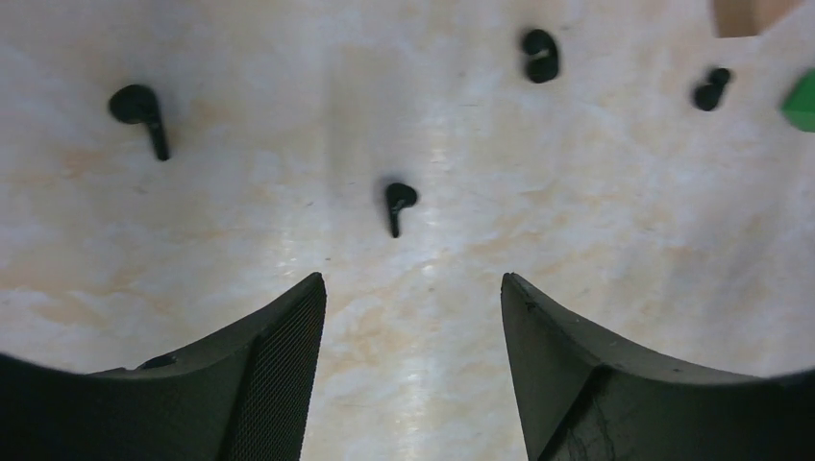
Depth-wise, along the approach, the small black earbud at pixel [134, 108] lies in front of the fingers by 6cm.
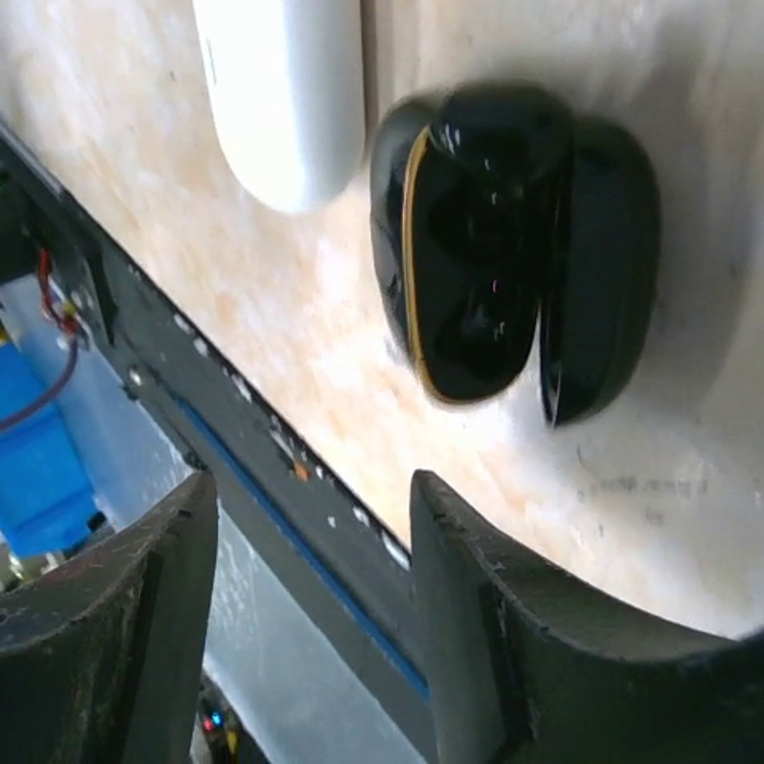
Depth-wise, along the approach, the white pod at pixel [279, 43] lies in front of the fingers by 5cm.
